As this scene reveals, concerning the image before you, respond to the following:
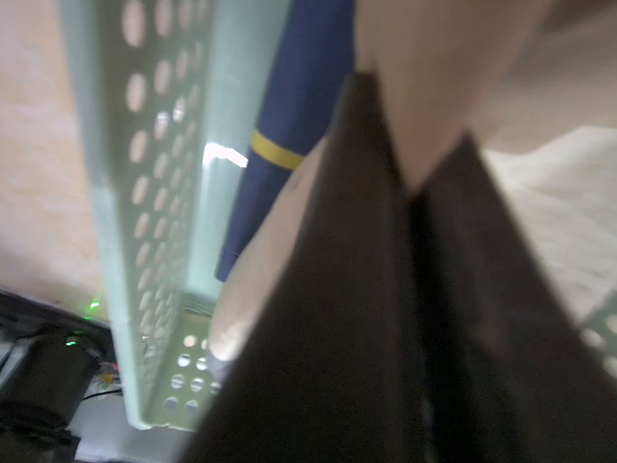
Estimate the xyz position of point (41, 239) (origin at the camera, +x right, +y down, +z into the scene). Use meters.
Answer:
(-0.165, 0.004, 0.152)

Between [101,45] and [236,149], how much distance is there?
9.1cm

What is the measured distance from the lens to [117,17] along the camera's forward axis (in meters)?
0.056

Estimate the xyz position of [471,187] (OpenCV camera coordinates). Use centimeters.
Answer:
(3.8, -1.0, 7.1)

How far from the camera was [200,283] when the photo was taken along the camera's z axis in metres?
0.214

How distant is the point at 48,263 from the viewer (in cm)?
16.4

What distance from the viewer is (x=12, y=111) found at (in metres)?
0.142

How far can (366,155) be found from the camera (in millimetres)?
72

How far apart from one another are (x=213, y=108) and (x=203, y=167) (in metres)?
0.034

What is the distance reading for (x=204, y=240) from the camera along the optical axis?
0.188 meters

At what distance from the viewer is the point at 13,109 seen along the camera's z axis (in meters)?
0.142

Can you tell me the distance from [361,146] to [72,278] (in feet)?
0.684

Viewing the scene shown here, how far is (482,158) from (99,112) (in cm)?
9.5

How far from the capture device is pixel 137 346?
14.5 cm

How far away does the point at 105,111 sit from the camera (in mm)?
60

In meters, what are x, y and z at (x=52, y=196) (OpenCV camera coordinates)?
(-0.156, -0.020, 0.150)
